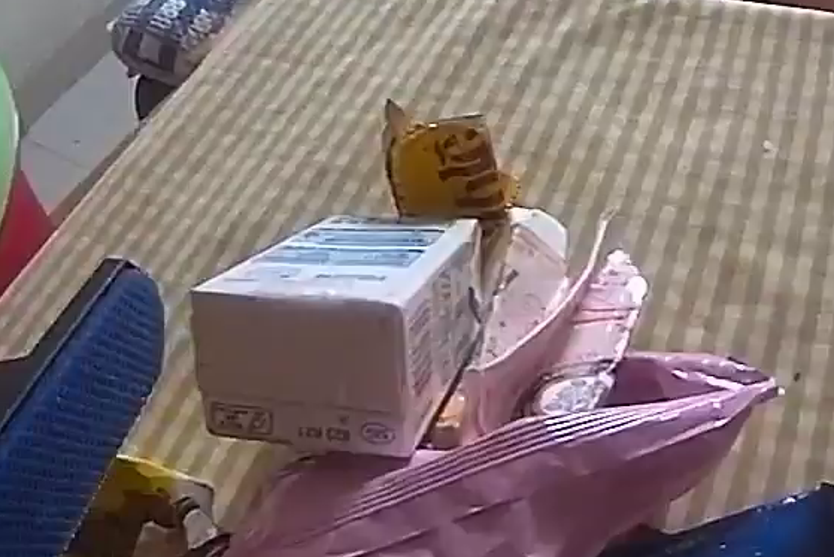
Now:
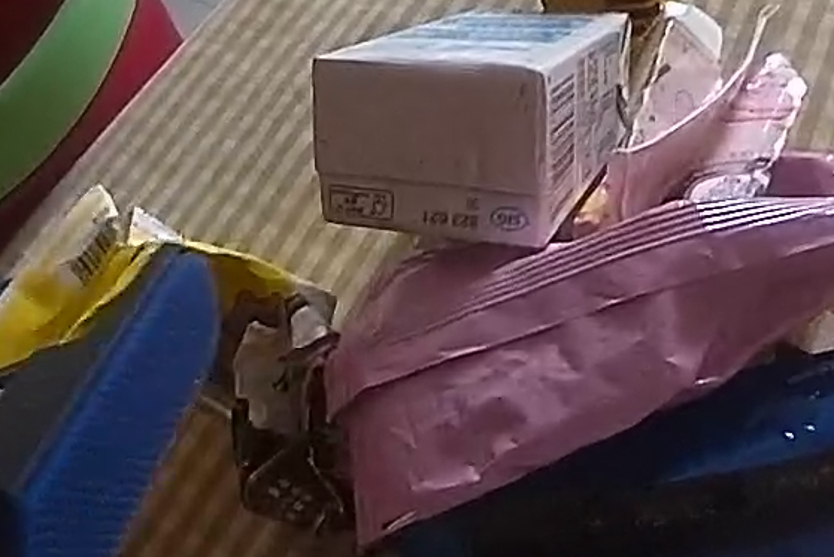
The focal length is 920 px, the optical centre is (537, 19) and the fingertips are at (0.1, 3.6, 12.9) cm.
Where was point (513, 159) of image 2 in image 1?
[378, 382]
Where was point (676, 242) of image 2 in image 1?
[528, 455]
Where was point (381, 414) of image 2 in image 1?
out of view
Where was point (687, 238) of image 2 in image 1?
[537, 451]
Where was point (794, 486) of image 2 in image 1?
out of view
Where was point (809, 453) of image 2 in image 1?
out of view
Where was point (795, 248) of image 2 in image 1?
[637, 452]
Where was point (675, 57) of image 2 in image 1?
[522, 261]
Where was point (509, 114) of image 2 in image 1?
[372, 343]
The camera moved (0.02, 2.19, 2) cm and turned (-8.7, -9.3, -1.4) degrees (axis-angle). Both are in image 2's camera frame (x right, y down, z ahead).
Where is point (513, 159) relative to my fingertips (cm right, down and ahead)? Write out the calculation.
In image 1: (378, 382)
Lens distortion: too large to triangulate
Depth ≈ 18.3 cm
Right of the camera = (x − centre x) × depth / focal length = (513 − 537) × 18.3 / 920 = -0.5 cm
Down from the camera = (y − centre y) × depth / focal length = (159 − 19) × 18.3 / 920 = 2.8 cm
From the fingertips = (right, down, depth) − fingertips = (-0.5, 2.8, 18.3) − (0.1, 3.6, 12.9) = (-0.6, -0.8, 5.4) cm
Between the fingers? no
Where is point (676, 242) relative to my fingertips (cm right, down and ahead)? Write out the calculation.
In image 1: (528, 455)
Lens distortion: too large to triangulate
Depth ≈ 16.2 cm
Right of the camera = (x − centre x) × depth / focal length = (676 − 537) × 16.2 / 920 = 2.4 cm
Down from the camera = (y − centre y) × depth / focal length = (242 − 19) × 16.2 / 920 = 3.9 cm
From the fingertips = (right, down, depth) − fingertips = (2.4, 3.9, 16.2) − (0.1, 3.6, 12.9) = (2.3, 0.3, 3.3) cm
Between the fingers? no
